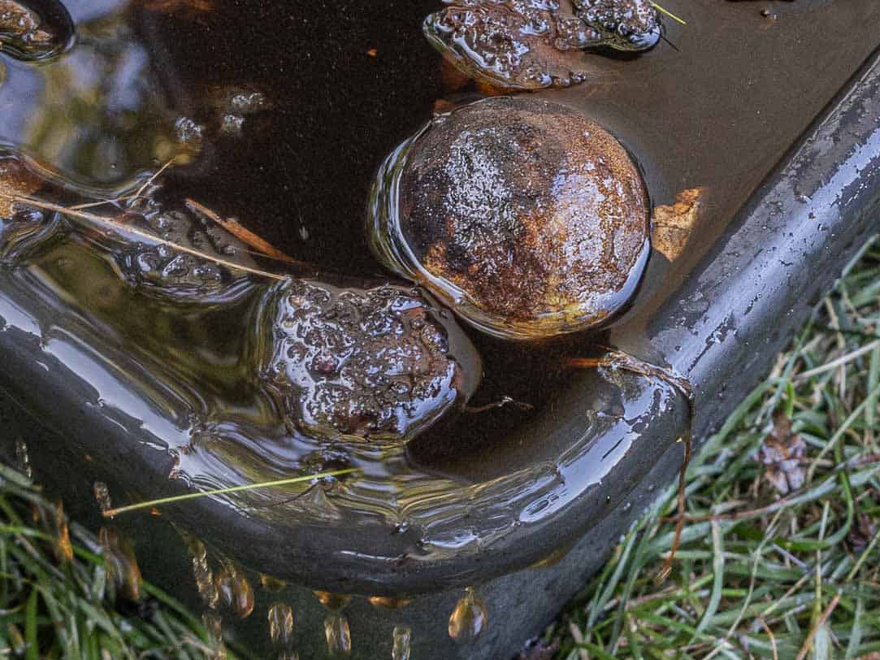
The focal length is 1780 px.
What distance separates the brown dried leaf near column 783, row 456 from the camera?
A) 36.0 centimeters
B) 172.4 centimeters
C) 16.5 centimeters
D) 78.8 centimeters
A)
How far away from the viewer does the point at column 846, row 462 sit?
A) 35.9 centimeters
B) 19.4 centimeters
A)
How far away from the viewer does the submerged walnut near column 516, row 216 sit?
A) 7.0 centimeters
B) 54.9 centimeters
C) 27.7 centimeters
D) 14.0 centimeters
C)
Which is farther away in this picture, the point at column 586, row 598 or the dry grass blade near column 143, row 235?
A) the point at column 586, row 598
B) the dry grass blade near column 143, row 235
A)
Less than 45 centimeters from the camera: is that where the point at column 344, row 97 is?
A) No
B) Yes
B)
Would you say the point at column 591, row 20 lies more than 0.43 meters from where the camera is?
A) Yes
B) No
B)
